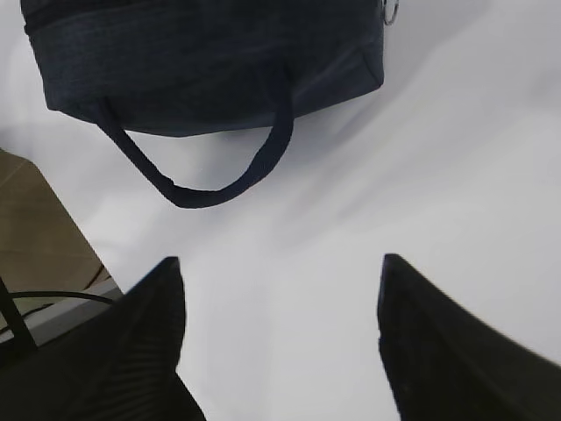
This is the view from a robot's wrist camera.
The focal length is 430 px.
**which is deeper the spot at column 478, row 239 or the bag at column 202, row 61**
The spot at column 478, row 239.

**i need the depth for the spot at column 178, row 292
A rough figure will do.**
4 inches.

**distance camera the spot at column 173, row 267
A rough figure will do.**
4 inches.

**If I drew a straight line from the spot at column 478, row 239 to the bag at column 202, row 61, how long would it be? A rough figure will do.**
10 inches.

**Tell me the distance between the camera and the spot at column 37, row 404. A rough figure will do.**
2 inches.

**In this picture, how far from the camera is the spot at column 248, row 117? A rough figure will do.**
13 inches.

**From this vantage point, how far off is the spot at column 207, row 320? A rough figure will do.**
16 inches.

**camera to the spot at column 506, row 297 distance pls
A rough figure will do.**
14 inches.

